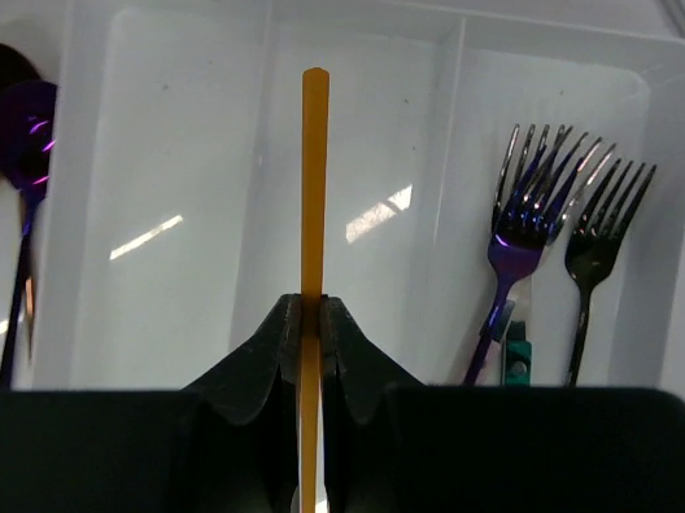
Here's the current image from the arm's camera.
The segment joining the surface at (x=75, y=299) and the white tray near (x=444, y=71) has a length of 0.204 m.
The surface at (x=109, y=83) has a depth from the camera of 0.230 m.
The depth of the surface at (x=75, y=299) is 0.236 m.
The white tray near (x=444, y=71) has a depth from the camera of 0.236 m.
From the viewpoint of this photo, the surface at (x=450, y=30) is 0.225 m away.
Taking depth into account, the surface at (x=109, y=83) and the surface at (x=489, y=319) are 0.207 m apart.
